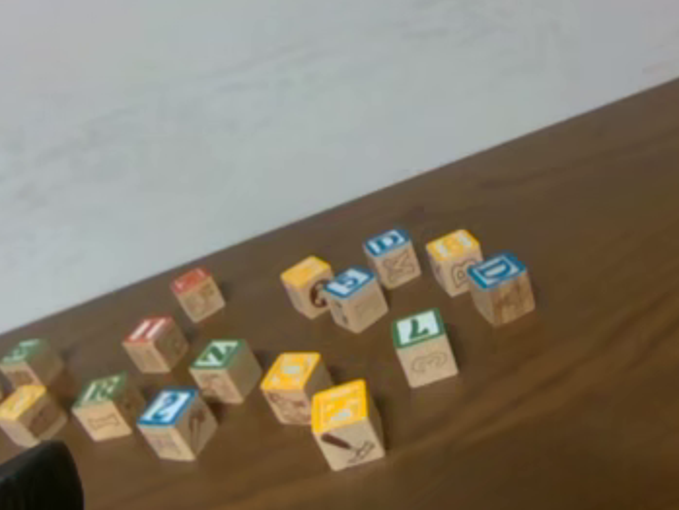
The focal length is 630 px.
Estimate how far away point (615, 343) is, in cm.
35.2
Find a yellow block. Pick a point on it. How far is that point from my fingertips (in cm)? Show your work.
Where the fingertips would meet: at (385, 497), depth ~ 9.5 cm
Yellow block: at (339, 403), depth ~ 33.2 cm
Ahead = object depth - fingertip depth = 33.2 - 9.5 = 23.7 cm
Right of the fingertips ~ -2.5 cm
Down from the fingertips ~ 3.8 cm
Straight-line distance = sqrt(ahead**2 + right**2 + down**2) = sqrt(23.7**2 + (-2.5)**2 + 3.8**2) = 24.1 cm
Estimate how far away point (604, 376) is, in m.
0.333
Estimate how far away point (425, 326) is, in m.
0.367
